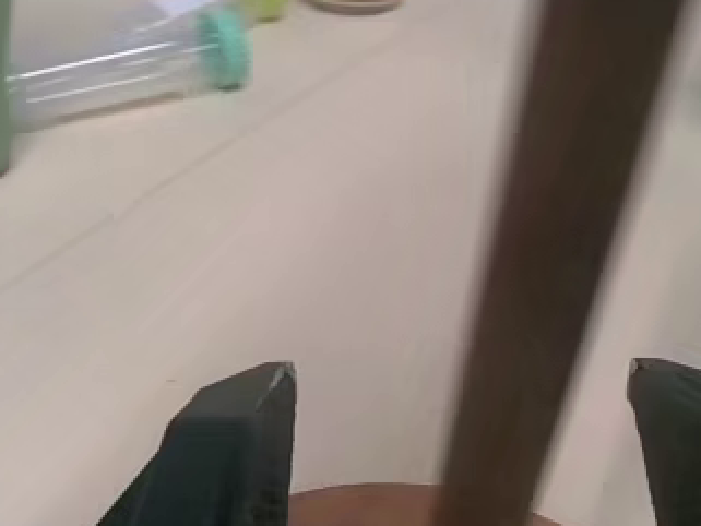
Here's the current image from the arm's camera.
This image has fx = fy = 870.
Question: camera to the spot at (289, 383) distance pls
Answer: About 9.9 centimeters.

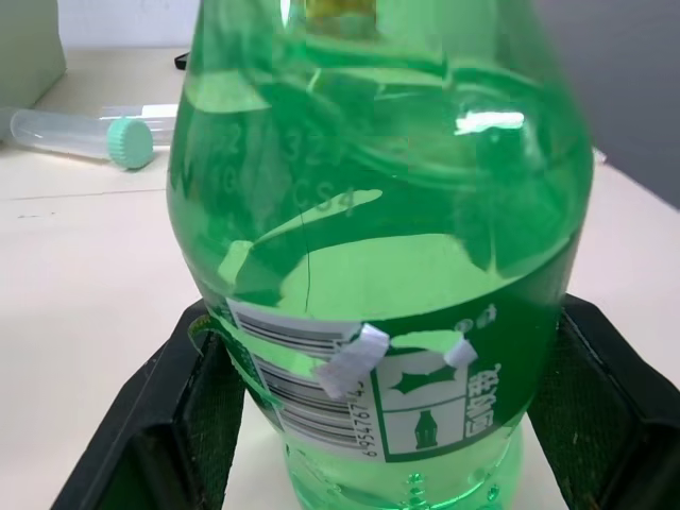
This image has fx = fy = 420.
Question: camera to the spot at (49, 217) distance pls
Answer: About 24.8 centimeters.

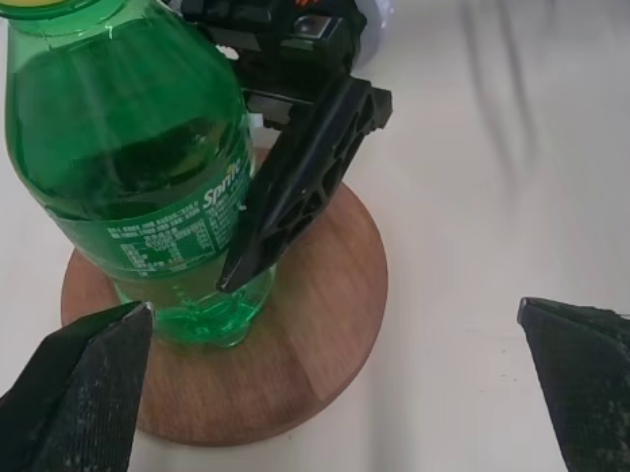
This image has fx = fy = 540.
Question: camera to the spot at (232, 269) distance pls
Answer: About 14.8 centimeters.

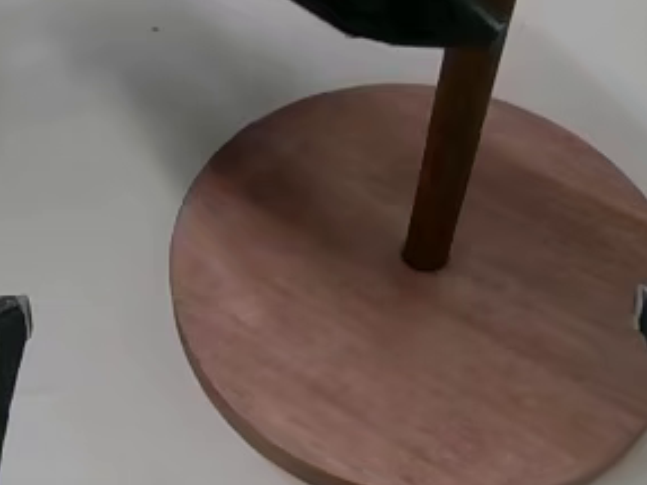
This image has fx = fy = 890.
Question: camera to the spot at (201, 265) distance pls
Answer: About 23.1 centimeters.

